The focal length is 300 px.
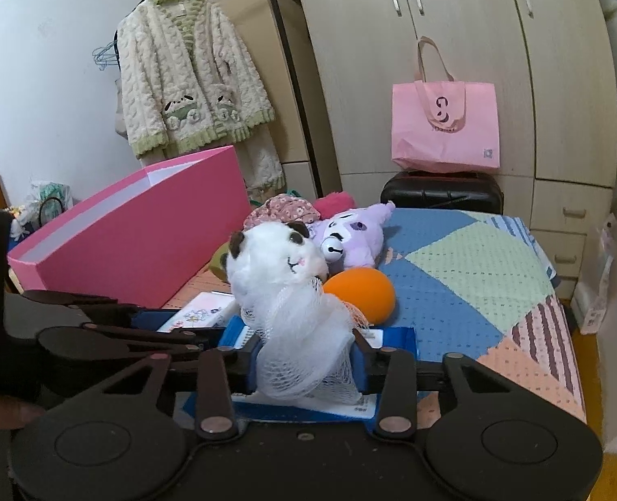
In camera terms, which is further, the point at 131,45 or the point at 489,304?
the point at 131,45

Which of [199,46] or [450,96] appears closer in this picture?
[450,96]

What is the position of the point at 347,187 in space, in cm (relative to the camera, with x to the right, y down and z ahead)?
(14.3, -23.3, 110.4)

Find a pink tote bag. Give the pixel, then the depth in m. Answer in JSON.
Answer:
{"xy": [446, 126], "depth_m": 0.731}

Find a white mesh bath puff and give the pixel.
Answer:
(306, 345)

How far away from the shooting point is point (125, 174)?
131.8 cm

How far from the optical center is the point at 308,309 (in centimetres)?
12.4

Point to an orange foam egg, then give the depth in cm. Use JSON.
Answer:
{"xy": [361, 290], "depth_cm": 17.9}

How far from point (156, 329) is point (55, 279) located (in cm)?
9.4

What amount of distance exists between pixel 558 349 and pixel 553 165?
919 millimetres

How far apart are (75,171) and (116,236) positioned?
1333 mm

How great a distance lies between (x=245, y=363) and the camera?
0.321 ft

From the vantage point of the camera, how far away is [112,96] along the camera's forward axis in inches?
45.31

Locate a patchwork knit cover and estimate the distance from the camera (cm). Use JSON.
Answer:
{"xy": [464, 280], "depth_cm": 22.0}

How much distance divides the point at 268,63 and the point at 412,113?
651 mm

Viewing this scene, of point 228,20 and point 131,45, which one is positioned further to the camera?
point 228,20

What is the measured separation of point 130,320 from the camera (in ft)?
0.653

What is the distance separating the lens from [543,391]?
0.119m

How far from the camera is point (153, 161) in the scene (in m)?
0.896

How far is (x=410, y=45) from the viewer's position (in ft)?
2.431

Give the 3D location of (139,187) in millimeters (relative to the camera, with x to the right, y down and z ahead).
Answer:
(-284, -111, 449)

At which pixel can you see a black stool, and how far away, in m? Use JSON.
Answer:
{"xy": [442, 195], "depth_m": 0.748}

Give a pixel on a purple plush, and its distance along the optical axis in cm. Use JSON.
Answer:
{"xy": [357, 238], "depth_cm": 24.7}
